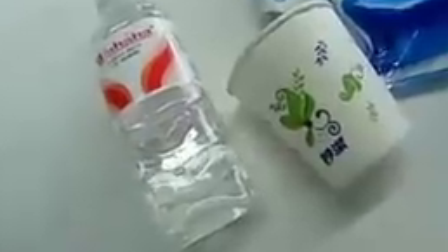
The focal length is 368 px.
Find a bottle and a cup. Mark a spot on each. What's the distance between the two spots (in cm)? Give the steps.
Bottle: pixel (166, 134), depth ≈ 17.3 cm
Cup: pixel (320, 108), depth ≈ 16.8 cm
Gap in the image plane ≈ 7.5 cm
Depth gap = 17.3 - 16.8 = 0.5 cm
Distance = sqrt(gap in the image plane^2 + depth gap^2) = sqrt(7.5^2 + 0.5^2) = 7.5 cm
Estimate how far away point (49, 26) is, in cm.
26.1
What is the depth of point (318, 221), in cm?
20.2
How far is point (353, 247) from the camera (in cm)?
19.6
